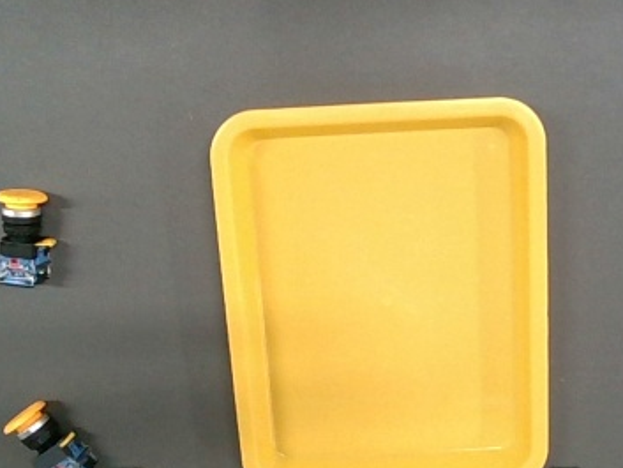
Estimate, in the real 3D scene, the distance from the spot at pixel (544, 428) to the spot at pixel (217, 348). Report lengths in inches. Answer in a sentence.
Answer: It's about 11.5 inches.
Guess how far the spot at pixel (108, 83) is from the lens. Report lengths in inches. Answer in a sentence.
Answer: Its depth is about 23.2 inches.
Estimate the camera's range to the spot at pixel (297, 131). Report lengths in inches. Tell me briefly.
Answer: Approximately 22.0 inches.
Guess how far the spot at pixel (292, 108) is from the lens. Report lengths in inches. Tell me briefly.
Answer: Around 21.3 inches.
I need the actual distance from the spot at pixel (108, 83) to the spot at pixel (297, 131), not the on-screen one. Report lengths in inches. Tell me briefly.
Answer: Straight line: 6.5 inches.
distance from camera to the spot at pixel (279, 369) (inches)? Tell me briefly.
Answer: 23.9 inches from the camera.
Depth to the spot at pixel (237, 444), please. Report lengths in inches. Tell me briefly.
Answer: Close to 24.8 inches.
Range to the spot at pixel (544, 428) (inches)? Answer in a sentence.
Answer: It's roughly 22.2 inches from the lens.
